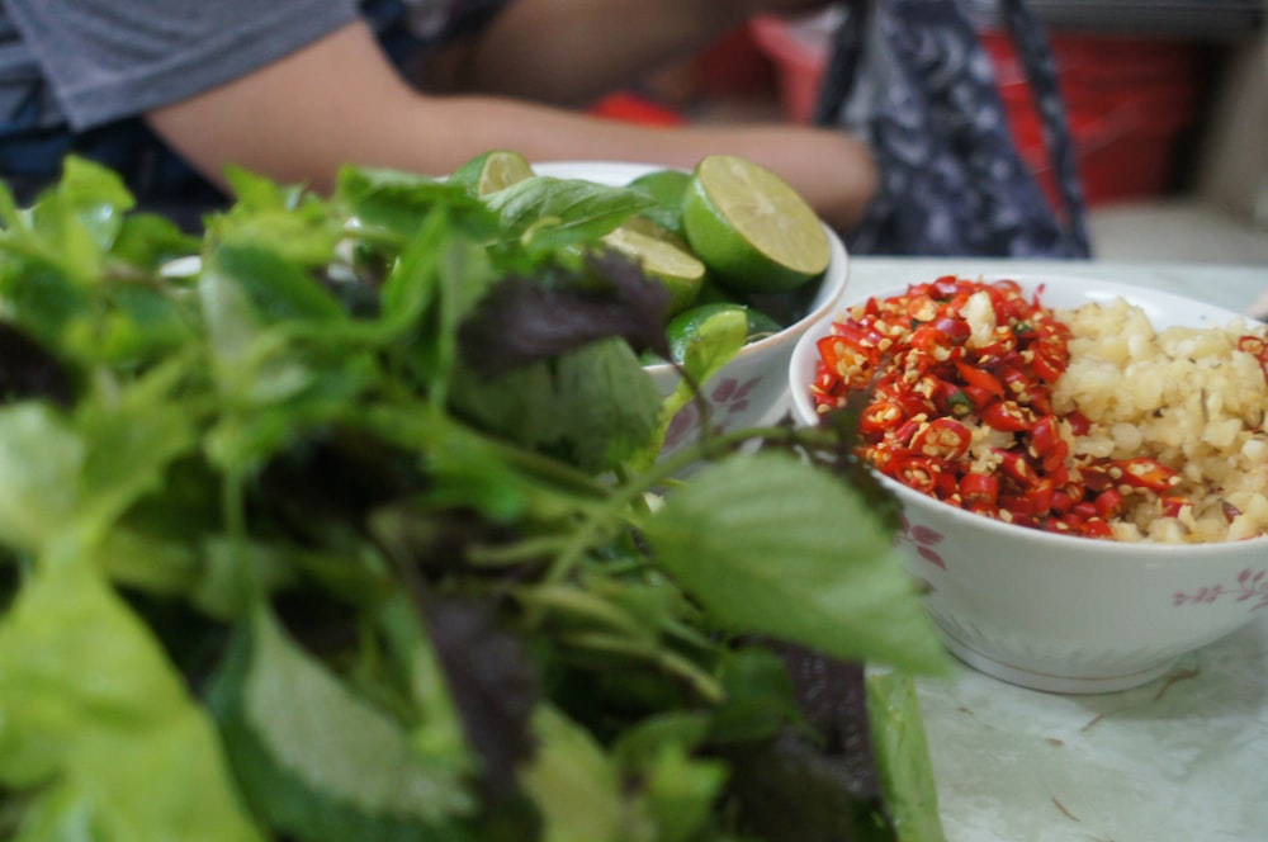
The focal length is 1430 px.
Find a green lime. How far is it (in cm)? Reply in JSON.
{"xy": [752, 226], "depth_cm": 37.6}
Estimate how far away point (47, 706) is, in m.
0.199
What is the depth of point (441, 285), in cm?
21.9
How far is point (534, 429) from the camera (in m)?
0.238
